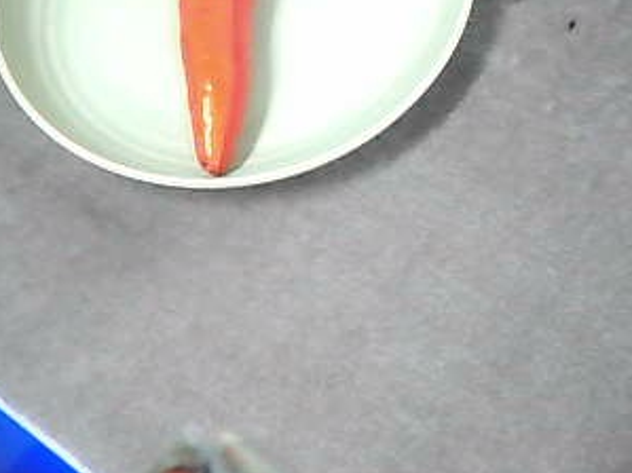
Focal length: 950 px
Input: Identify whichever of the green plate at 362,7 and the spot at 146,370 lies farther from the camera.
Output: The green plate at 362,7
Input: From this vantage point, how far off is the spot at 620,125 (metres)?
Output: 0.38 metres
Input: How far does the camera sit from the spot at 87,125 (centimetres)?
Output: 38 centimetres
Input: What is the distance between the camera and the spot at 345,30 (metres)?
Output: 0.40 metres
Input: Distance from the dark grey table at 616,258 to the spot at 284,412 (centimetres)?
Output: 13 centimetres
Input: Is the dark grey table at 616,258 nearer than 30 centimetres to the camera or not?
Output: No
